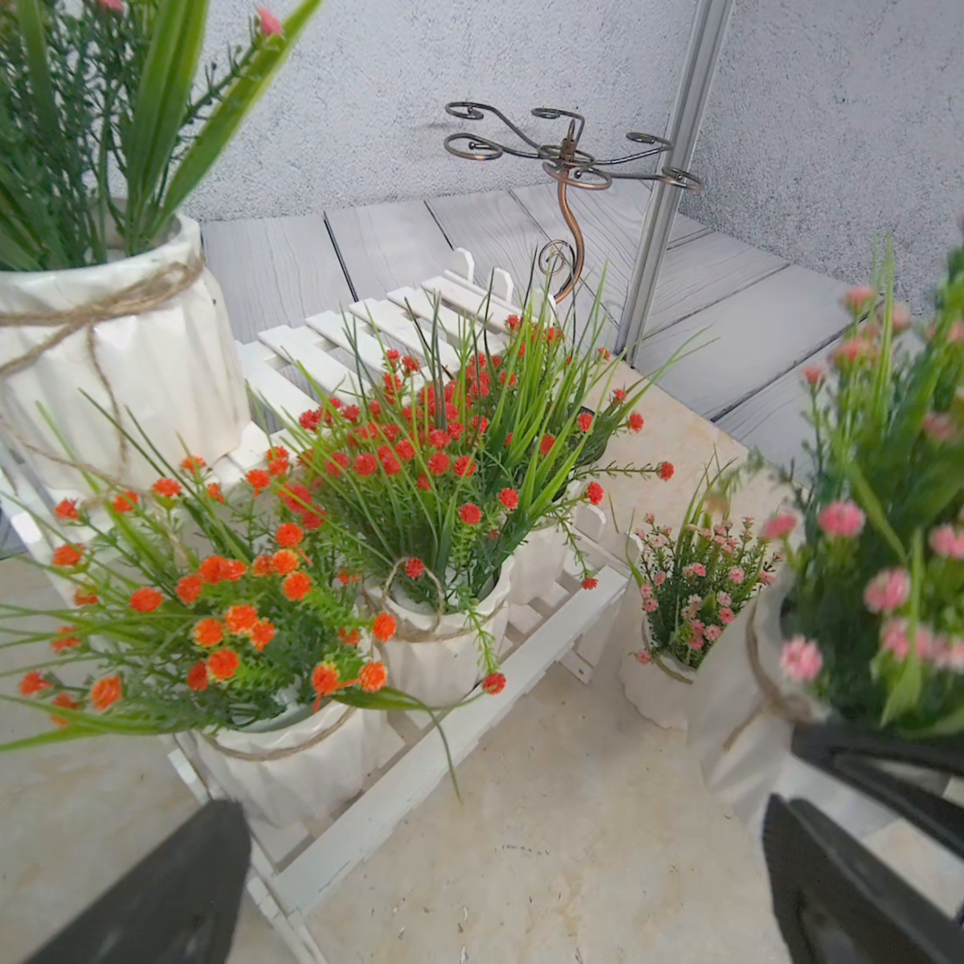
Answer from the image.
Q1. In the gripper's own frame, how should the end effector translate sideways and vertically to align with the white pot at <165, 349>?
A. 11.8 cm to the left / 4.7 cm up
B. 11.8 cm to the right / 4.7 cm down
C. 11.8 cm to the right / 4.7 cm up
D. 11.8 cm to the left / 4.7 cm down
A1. A

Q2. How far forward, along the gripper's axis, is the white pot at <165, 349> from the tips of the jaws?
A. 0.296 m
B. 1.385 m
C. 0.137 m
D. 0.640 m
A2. C

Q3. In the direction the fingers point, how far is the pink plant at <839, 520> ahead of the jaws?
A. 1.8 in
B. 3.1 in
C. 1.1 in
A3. B

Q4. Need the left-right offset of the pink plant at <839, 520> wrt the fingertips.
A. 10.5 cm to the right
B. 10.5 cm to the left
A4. A

